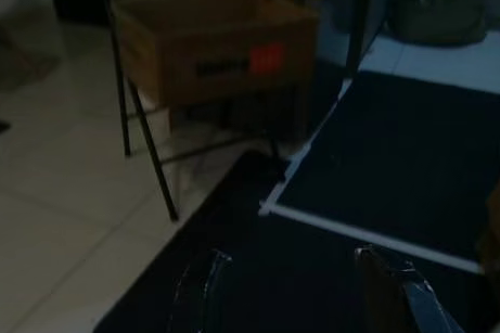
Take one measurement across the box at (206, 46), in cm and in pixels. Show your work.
Physical span ≈ 48.5 cm
Endpoints: (121, 52), (316, 39)
Span in pixels = √((316 − 121)² + (52 − 39)²) = 195 px
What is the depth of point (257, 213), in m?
1.320
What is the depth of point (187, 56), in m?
0.967
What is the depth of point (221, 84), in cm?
105.2
